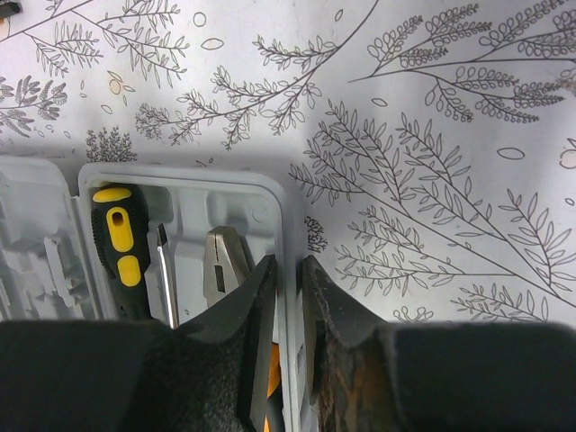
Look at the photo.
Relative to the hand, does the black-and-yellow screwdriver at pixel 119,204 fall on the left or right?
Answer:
Left, as far as I can tell.
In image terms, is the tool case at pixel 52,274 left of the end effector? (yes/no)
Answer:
yes
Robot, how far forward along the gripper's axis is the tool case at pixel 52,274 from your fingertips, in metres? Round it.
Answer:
I'd say 0.03 metres.
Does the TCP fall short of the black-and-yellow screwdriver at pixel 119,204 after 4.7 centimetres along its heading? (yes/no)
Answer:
no
